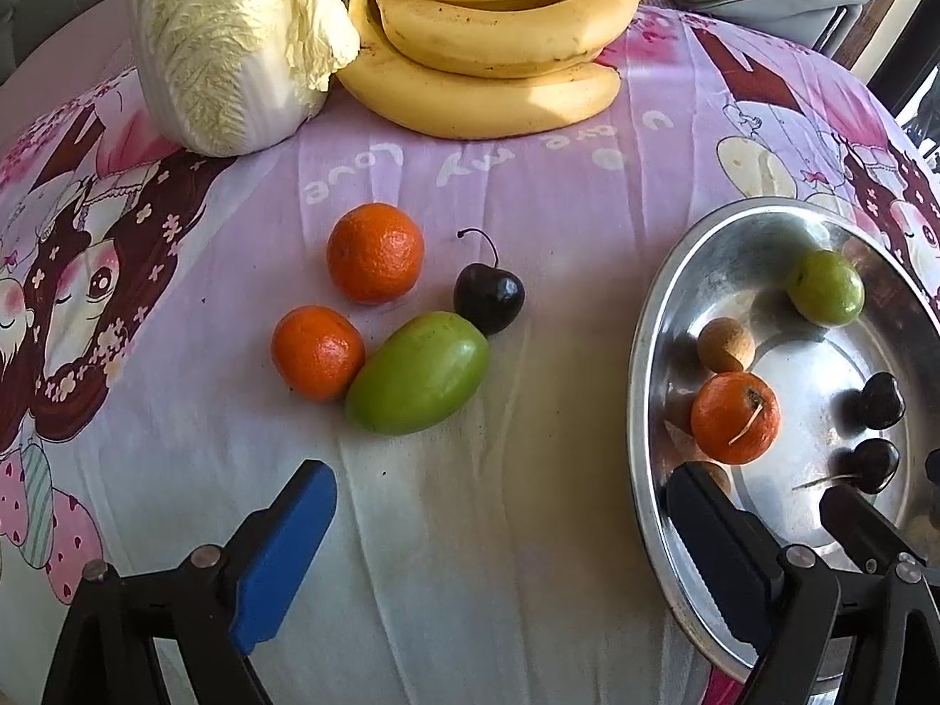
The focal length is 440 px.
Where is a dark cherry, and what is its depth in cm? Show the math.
Position in the image: (488, 296)
Endpoints: (453, 300), (499, 267)
Apparent span = √((499 − 453)² + (300 − 267)²) = 57 px
Real span ≈ 2.2 cm
Depth = focal length × real span ÷ apparent span = 440 × 2.2 ÷ 57 = 17.0 cm
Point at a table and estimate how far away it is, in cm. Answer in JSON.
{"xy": [501, 604], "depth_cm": 13.8}
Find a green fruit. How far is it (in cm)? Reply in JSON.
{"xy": [417, 382], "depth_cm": 14.2}
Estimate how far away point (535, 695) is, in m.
0.124
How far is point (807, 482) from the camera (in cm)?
16.1
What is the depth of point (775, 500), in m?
0.157
